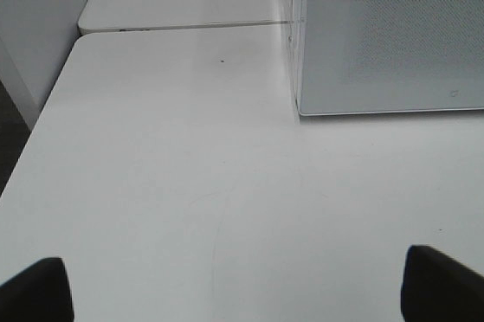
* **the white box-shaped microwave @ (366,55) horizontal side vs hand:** right
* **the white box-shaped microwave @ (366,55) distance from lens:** 46 centimeters
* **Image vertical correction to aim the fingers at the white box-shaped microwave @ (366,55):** up
